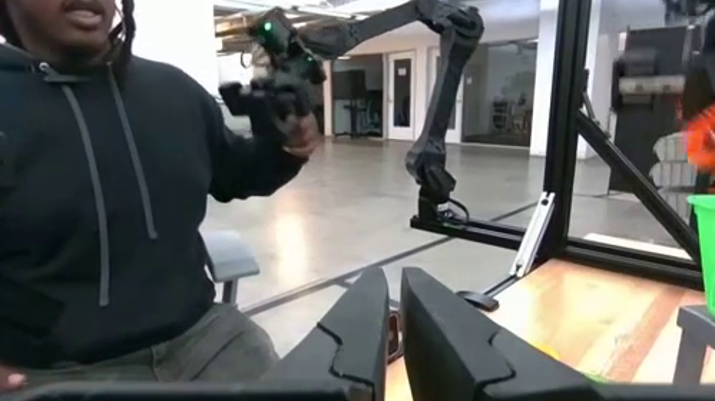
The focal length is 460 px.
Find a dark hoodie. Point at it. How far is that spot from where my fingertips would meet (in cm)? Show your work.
Where the fingertips would meet: pixel (392, 286), depth: about 10.9 cm
Dark hoodie: pixel (78, 261), depth: about 53.2 cm
Forward = object depth - fingertip depth = 53.2 - 10.9 = 42.3 cm
Right of the fingertips: about -32.4 cm
Down from the fingertips: about 4.3 cm
Straight-line distance = sqrt(forward^2 + right^2 + down^2) = sqrt(42.3^2 + (-32.4)^2 + 4.3^2) = 53.5 cm
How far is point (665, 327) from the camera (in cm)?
52.7
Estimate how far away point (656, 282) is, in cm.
65.3
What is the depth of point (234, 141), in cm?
67.9
